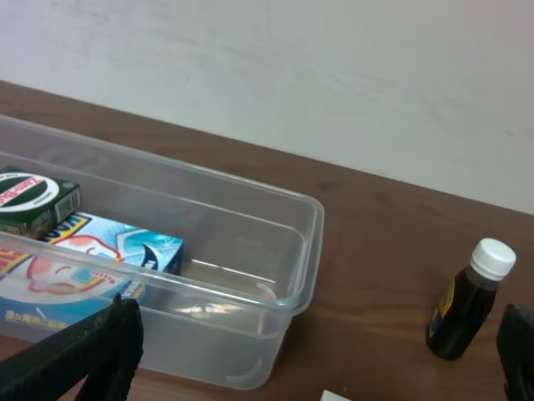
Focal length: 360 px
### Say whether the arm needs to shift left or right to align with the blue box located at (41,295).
left

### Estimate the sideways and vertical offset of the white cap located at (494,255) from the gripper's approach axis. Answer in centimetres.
right 13.4 cm, down 8.4 cm

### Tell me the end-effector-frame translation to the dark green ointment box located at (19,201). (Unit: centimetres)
left 22.9 cm, down 4.3 cm, forward 17.3 cm

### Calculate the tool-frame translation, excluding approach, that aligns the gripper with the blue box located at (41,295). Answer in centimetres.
left 16.5 cm, down 6.9 cm

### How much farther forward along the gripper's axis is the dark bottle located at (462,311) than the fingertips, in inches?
approx. 6.3 in

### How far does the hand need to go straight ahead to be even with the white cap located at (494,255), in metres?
approx. 0.163 m

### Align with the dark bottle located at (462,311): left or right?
right

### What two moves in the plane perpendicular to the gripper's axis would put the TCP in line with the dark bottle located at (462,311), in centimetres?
right 11.6 cm, down 13.5 cm

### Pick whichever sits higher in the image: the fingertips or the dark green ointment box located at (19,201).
the dark green ointment box located at (19,201)

